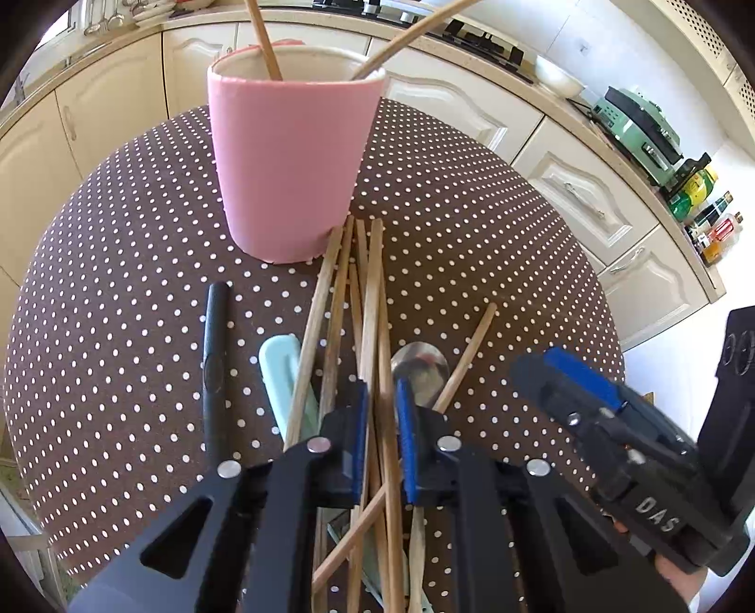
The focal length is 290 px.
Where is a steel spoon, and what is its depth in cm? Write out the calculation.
Location: (419, 373)
Opposite edges: (400, 349), (441, 391)
Span in the image = sqrt((441 - 400)**2 + (391 - 349)**2) = 59 px
True span ~ 3.1 cm
Depth = focal length * true span / span in the image = 290 * 3.1 / 59 = 15.2 cm
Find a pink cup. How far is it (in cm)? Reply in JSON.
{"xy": [288, 165], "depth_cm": 10.6}
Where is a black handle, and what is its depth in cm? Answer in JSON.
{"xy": [214, 359], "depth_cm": 12.3}
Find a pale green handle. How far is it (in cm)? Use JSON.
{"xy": [283, 373], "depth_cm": 12.6}
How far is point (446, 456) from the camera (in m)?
0.071
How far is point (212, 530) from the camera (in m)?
0.041
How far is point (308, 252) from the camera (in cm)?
16.1
